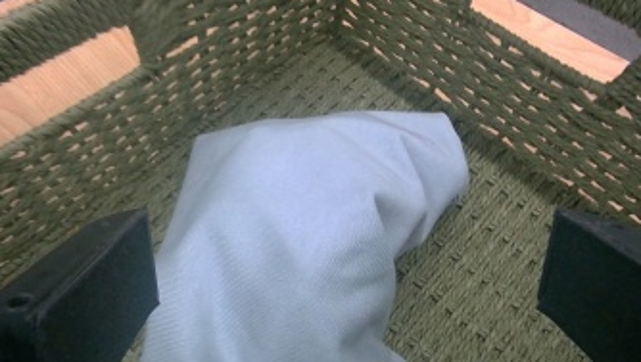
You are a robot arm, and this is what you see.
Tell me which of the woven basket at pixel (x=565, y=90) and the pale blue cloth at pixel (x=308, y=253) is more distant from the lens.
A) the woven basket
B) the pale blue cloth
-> A) the woven basket
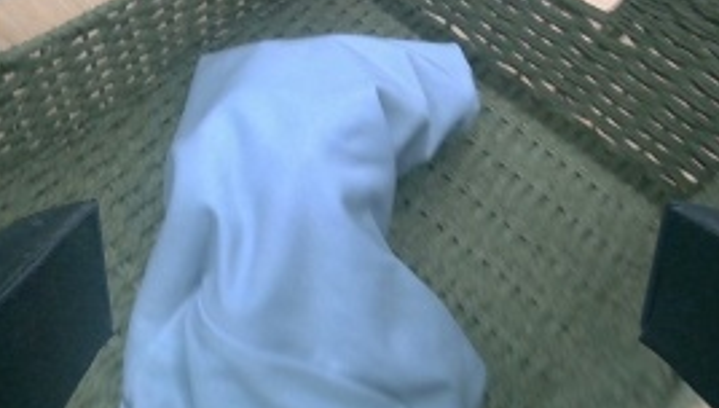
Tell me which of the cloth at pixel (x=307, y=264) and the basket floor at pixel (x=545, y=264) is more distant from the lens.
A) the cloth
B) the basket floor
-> B) the basket floor
